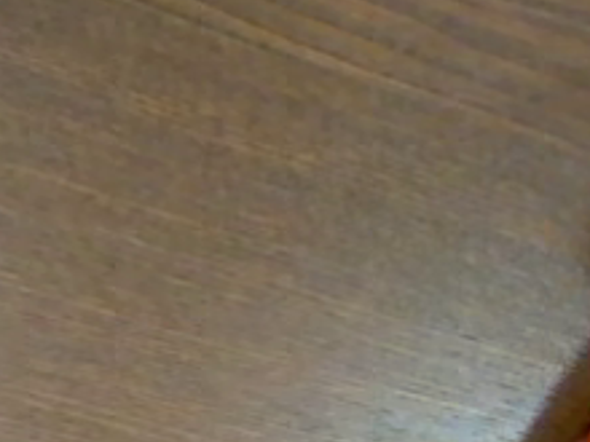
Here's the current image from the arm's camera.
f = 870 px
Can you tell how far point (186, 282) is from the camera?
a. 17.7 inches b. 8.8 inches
b
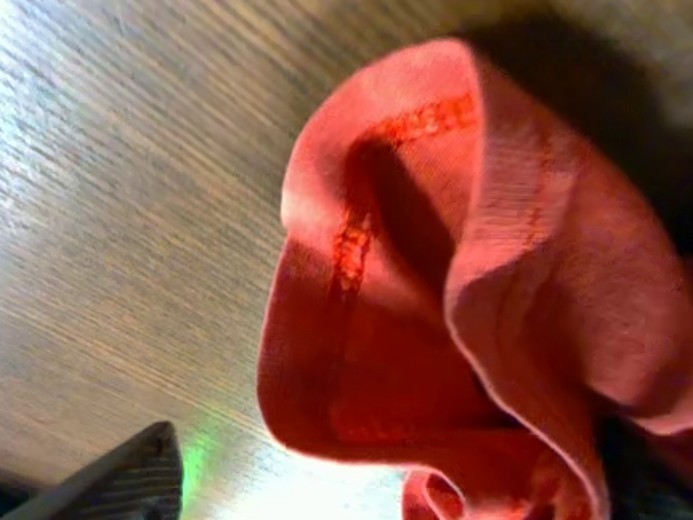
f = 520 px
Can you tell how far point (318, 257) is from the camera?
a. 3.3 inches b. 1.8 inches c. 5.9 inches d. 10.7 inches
a
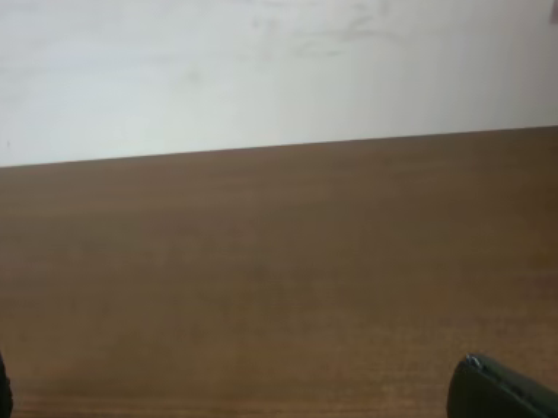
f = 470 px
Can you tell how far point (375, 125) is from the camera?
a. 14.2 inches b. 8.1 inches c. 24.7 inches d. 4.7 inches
c
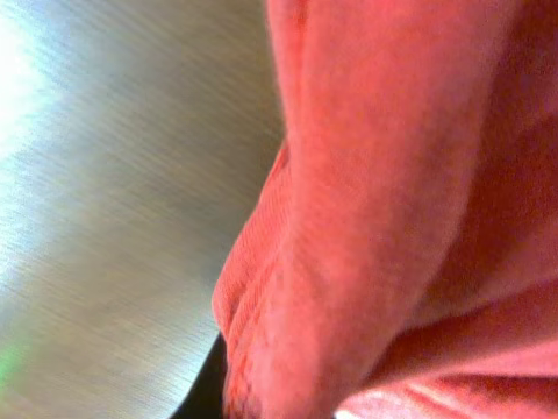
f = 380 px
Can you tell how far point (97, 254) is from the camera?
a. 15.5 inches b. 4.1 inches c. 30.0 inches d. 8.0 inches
b
